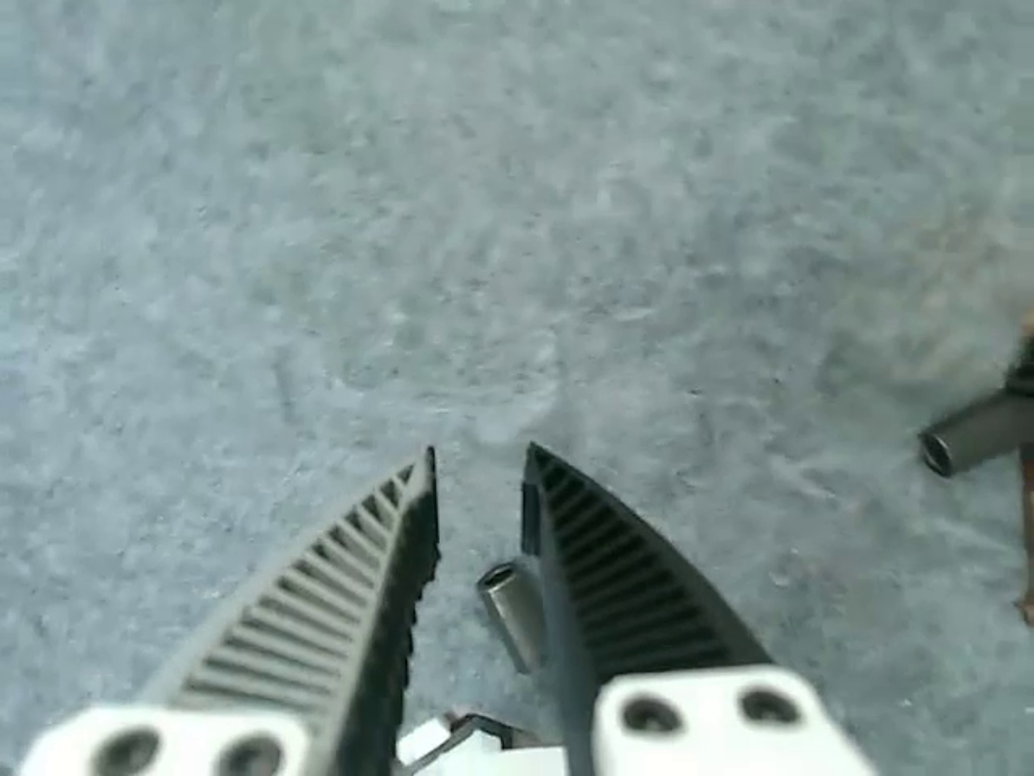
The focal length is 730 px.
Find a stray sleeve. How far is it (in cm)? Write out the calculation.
Pixel: (514, 608)
Edge pixels: (501, 562), (534, 672)
Apparent size = sqrt((534 - 501)**2 + (672 - 562)**2) = 115 px
True size ~ 4.1 cm
Depth = focal length * true size / apparent size = 730 * 4.1 / 115 = 26.0 cm
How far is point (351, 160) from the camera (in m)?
0.234
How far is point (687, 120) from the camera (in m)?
0.227
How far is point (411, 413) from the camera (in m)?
0.241
